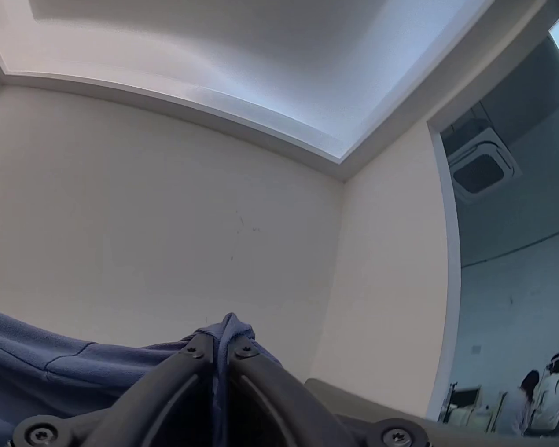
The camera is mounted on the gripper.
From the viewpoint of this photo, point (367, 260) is 1.34 meters away.
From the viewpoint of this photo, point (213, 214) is 1.43 meters away.
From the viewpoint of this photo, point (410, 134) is 1.30 meters away.
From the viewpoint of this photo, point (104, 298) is 1.03 meters away.
